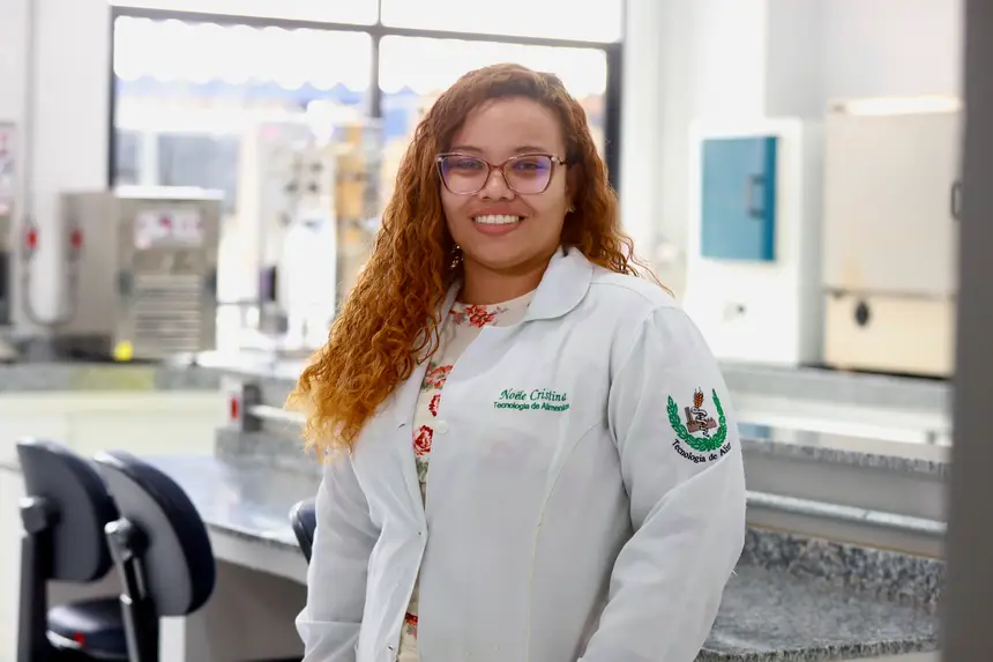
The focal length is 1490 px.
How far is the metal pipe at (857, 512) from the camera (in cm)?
224.8
